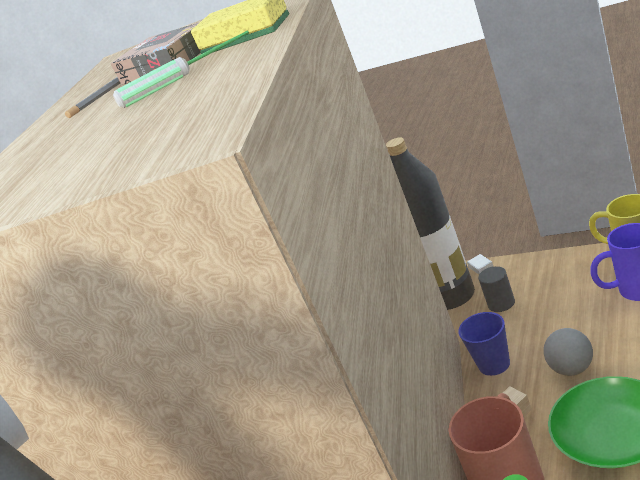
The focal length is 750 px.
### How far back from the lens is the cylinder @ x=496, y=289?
~1.213 meters.

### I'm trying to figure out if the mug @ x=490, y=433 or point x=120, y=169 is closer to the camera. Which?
Point x=120, y=169.

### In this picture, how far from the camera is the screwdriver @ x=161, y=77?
~0.719 meters.

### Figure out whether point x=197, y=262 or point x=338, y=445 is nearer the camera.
Point x=197, y=262.

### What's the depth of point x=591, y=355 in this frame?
~1.034 meters.

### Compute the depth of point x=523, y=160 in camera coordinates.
~2.810 meters.

